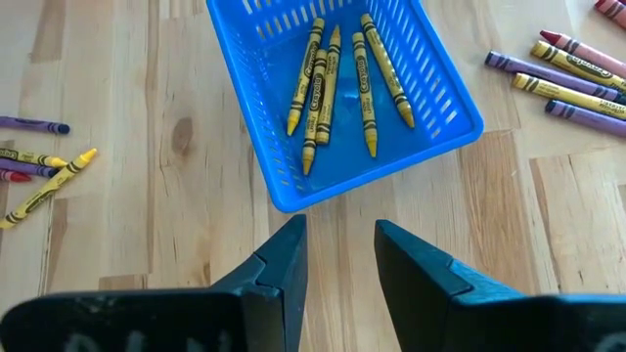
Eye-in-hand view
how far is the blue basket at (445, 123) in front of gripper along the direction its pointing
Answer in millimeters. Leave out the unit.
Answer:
88
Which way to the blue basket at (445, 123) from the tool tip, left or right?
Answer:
right
